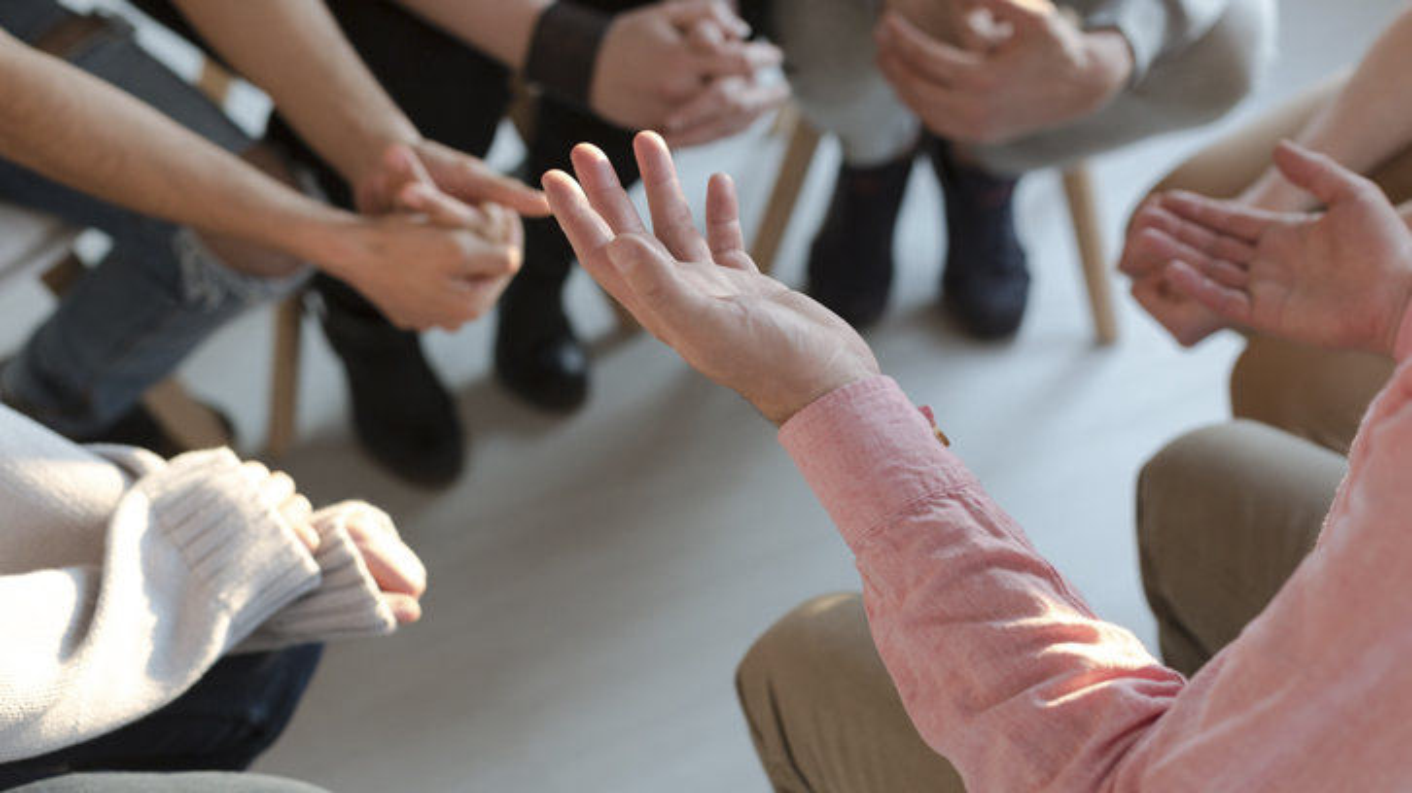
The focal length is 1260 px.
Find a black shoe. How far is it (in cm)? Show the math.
Position in the image: (981, 249)
Endpoints: (950, 144), (996, 337)
Apparent span = √((996 - 950)² + (337 - 144)²) = 198 px
True span ≈ 21.3 cm
Distance from the camera = focal length · true span / apparent span = 1260 · 21.3 / 198 = 135.5 cm
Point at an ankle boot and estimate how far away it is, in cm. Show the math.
Position in the image: (393, 391)
Endpoints: (325, 276), (446, 482)
Apparent span = √((446 - 325)² + (482 - 276)²) = 239 px
True span ≈ 23.3 cm
Distance from the camera = focal length · true span / apparent span = 1260 · 23.3 / 239 = 122.8 cm
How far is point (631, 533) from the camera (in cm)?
121.8
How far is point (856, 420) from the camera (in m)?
0.614
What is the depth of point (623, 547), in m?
1.207
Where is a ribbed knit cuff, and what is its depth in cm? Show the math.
Position in the image: (230, 537)
Endpoints: (172, 461), (282, 607)
Apparent span = √((282 - 172)² + (607 - 461)²) = 183 px
True span ≈ 10.2 cm
Distance from the camera = focal length · true span / apparent span = 1260 · 10.2 / 183 = 70.2 cm
